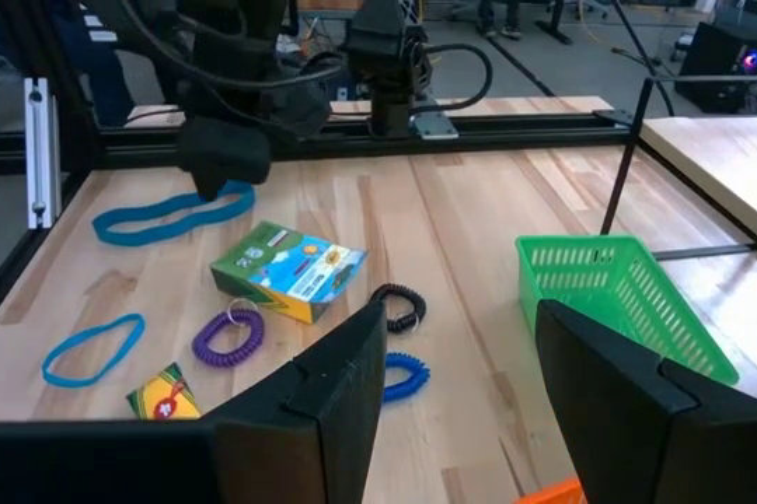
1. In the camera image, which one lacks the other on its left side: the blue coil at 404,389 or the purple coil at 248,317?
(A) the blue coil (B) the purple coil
(B) the purple coil
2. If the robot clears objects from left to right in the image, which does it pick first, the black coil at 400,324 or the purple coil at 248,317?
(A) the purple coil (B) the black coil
(A) the purple coil
